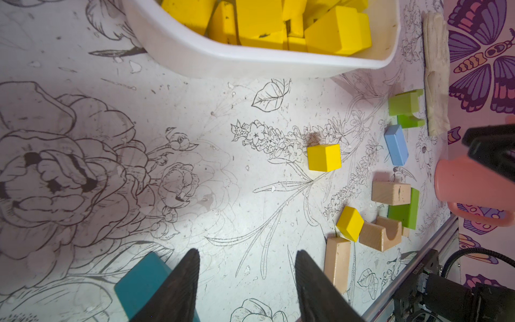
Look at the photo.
The answer for where the yellow block seen at (222, 25) is vertically in the image relative to the plain yellow cube seen at (324, 157) is up.
Left/right direction to push the plain yellow cube seen at (324, 157) to the yellow block seen at (222, 25): left.
toward the plain yellow cube seen at (324, 157), the camera-relative depth direction for the yellow block seen at (222, 25): farther
